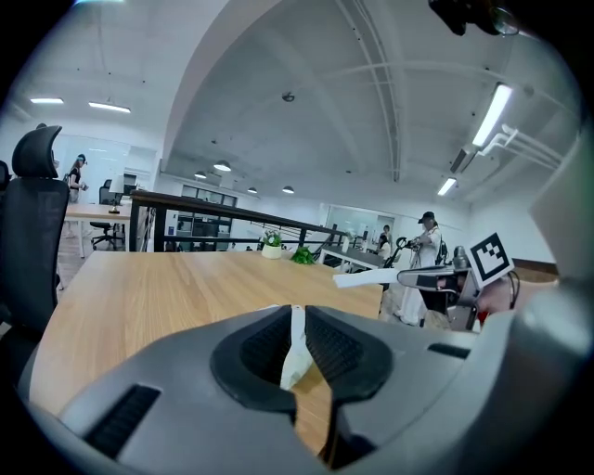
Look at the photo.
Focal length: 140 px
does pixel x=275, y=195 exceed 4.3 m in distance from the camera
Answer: Yep.
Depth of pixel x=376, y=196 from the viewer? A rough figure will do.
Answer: 4.7 m.
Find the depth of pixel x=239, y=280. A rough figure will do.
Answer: 0.5 m.
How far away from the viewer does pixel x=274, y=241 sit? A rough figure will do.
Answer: 0.8 m.
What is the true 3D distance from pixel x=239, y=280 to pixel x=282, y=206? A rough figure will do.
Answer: 6.1 m.
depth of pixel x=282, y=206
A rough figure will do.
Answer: 6.4 m.
